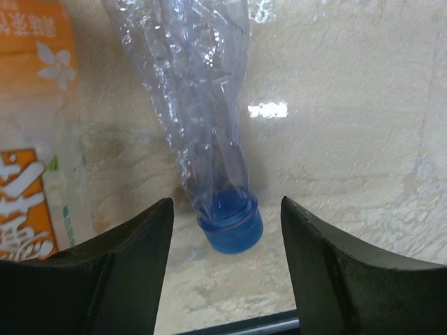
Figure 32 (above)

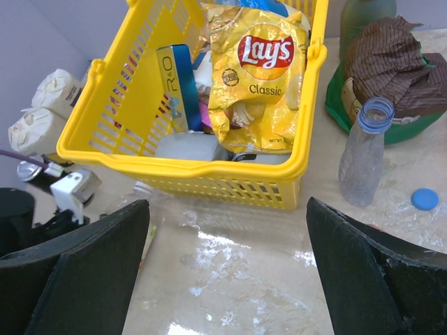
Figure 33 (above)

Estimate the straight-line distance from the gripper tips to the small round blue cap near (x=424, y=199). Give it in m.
0.386
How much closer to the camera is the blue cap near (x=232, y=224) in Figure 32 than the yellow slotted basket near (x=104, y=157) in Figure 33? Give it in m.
0.179
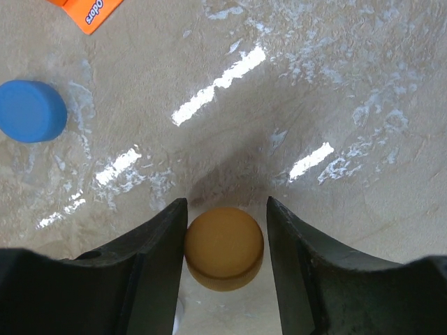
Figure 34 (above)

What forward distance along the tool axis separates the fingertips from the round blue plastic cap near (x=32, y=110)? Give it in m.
0.030
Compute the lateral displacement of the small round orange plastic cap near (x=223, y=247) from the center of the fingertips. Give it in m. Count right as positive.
-0.001
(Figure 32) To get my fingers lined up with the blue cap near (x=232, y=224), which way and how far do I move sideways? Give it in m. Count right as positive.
0.003
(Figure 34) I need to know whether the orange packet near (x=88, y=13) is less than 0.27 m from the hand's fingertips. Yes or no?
Yes.
